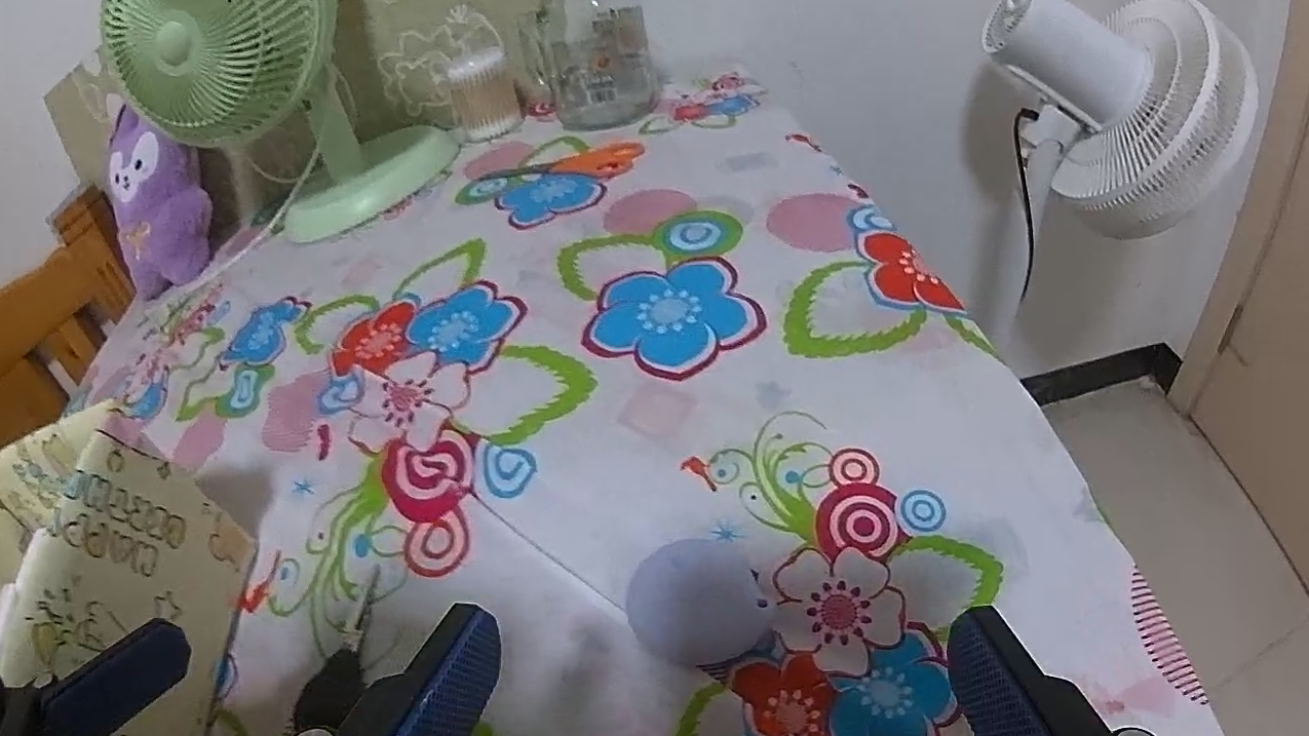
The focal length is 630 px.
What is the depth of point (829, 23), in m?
0.537
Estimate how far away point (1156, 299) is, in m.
0.948
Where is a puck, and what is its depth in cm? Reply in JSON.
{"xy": [692, 603], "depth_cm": 18.1}
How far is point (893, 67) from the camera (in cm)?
58.4
